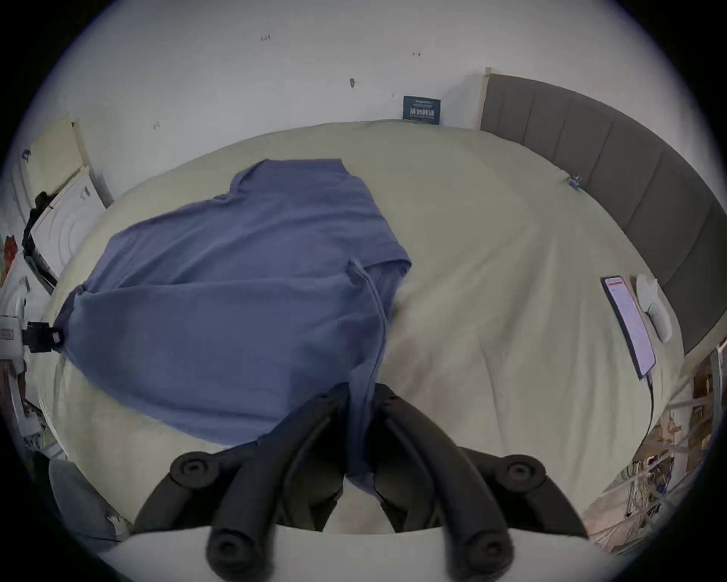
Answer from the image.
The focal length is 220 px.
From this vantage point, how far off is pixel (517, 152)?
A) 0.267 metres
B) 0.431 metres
B) 0.431 metres
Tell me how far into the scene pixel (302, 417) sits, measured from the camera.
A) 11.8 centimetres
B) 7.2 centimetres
B) 7.2 centimetres
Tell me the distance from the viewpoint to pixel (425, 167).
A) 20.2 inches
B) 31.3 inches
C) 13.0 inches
C) 13.0 inches
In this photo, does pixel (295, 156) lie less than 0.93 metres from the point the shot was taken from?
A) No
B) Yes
B) Yes
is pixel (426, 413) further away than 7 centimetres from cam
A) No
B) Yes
B) Yes
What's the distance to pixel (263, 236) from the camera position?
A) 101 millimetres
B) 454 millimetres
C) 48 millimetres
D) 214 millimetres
D) 214 millimetres
